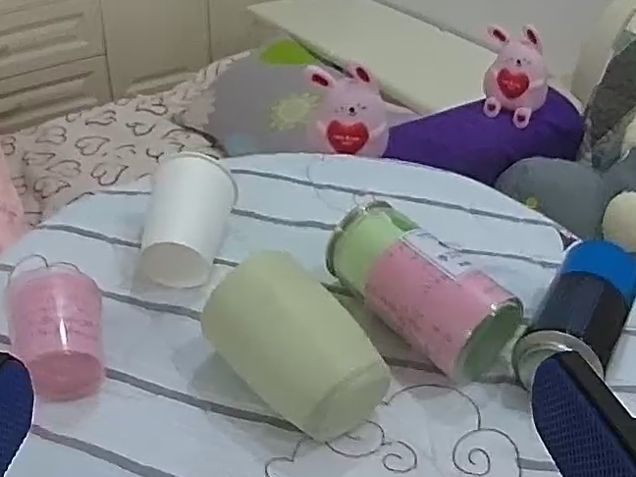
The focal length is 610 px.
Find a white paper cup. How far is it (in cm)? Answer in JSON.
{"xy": [185, 218], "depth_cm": 43.6}
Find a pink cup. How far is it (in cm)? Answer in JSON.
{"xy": [57, 322], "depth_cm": 34.5}
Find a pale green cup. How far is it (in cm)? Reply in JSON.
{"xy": [291, 345], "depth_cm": 32.3}
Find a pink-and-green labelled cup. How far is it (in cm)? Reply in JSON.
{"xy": [424, 297], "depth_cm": 36.4}
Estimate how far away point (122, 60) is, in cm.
204.6
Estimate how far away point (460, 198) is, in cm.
54.0
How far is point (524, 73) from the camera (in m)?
0.94
